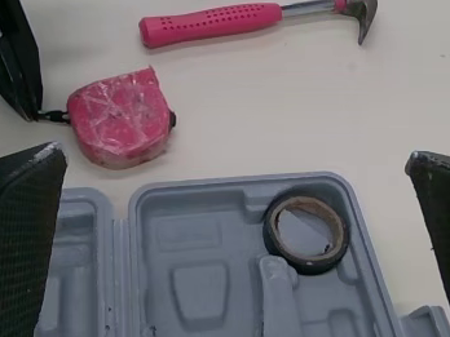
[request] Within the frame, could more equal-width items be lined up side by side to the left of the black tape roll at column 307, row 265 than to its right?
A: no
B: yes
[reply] B
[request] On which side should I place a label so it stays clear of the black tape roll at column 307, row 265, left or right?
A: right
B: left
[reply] B
